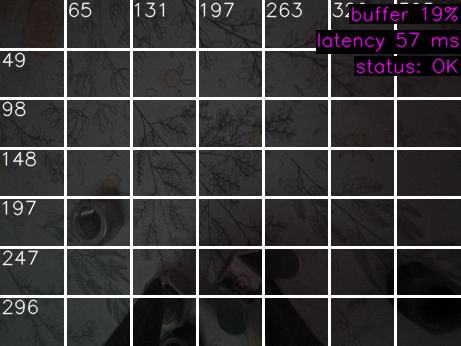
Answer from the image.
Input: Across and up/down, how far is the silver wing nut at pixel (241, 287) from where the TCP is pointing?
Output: right: 0.014m, up: 0.006m
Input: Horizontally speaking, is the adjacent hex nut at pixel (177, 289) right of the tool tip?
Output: no
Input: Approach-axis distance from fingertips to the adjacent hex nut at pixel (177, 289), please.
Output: 0.006m
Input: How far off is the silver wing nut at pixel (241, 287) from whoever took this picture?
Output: 0.090m
